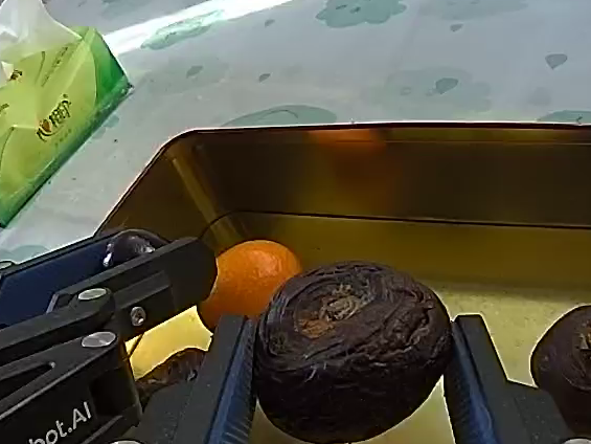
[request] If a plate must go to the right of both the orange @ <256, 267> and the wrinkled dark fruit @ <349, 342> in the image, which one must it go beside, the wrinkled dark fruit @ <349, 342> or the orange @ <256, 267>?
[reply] The wrinkled dark fruit.
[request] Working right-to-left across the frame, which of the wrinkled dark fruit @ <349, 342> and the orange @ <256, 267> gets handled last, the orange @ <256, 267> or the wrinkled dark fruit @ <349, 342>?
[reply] The orange.
